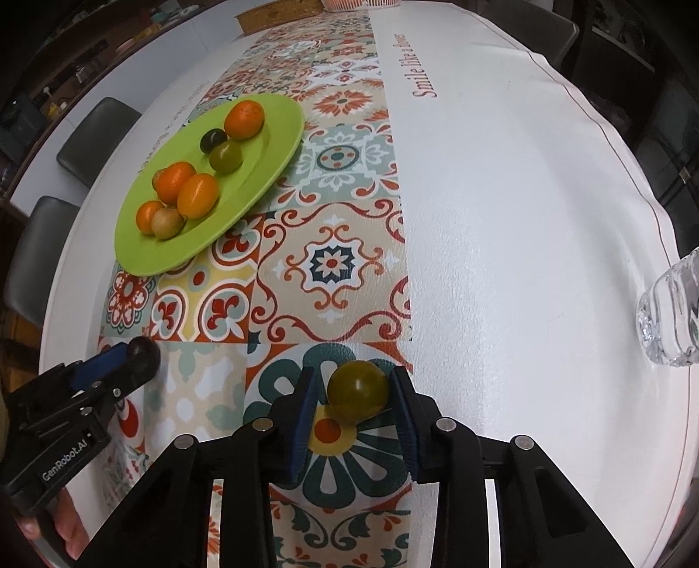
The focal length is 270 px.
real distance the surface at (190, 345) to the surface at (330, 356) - 3.8 inches
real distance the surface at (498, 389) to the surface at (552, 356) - 1.5 inches
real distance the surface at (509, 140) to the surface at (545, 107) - 4.5 inches
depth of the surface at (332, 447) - 4.8 inches
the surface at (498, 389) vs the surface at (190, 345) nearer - the surface at (498, 389)
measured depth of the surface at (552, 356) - 4.6 inches
